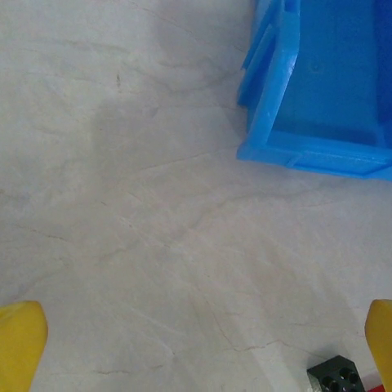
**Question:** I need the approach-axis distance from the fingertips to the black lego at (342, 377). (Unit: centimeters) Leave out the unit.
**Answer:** 8.4

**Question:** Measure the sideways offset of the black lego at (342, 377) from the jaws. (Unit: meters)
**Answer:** 0.103 to the right

